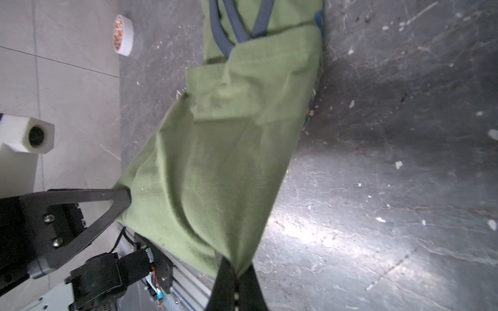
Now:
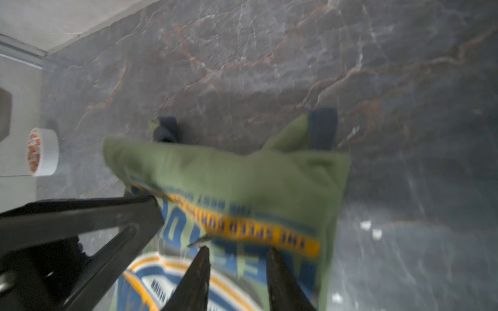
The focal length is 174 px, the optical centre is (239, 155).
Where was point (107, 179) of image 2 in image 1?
[170, 14]
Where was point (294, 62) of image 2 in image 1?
out of view
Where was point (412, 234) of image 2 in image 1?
out of view
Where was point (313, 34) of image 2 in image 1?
out of view
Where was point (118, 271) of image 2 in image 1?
moved
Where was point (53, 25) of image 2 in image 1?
out of view
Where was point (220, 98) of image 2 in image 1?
out of view
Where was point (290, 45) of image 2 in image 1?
out of view
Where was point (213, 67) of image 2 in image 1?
out of view
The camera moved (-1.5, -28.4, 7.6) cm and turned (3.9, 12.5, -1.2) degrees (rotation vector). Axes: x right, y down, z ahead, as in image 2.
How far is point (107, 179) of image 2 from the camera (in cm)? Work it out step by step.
Same point in image 1: (170, 14)
Lens distortion: small, but non-square pixels can throw off triangulation
Estimated depth: about 26.0 cm
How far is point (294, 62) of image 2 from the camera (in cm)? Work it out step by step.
Same point in image 1: out of view, so can't triangulate
Estimated depth: about 13.9 cm
